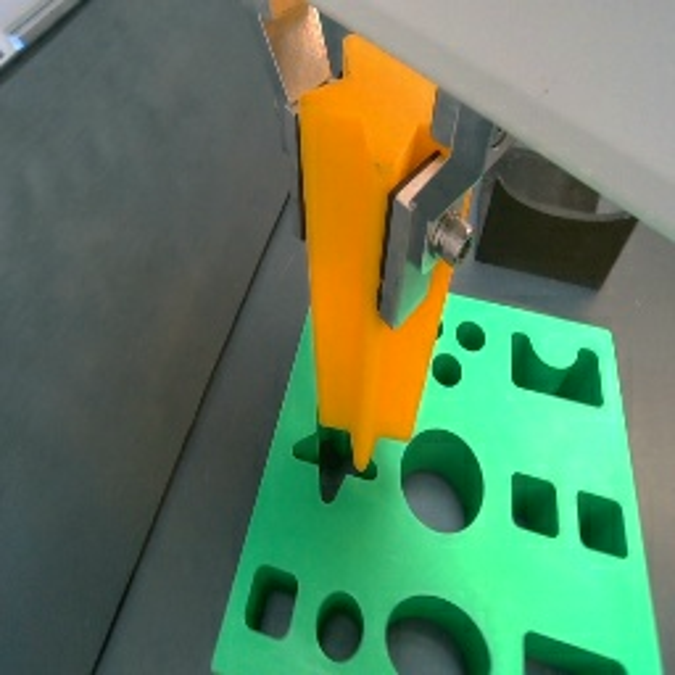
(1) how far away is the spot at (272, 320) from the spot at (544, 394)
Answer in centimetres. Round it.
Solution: 23 centimeters.
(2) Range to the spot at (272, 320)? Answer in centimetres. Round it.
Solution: 39 centimeters.
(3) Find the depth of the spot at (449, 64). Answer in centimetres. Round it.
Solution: 8 centimeters.
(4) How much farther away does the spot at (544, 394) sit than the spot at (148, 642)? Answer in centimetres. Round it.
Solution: 5 centimeters.
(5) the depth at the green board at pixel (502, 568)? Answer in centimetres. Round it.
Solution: 24 centimeters.
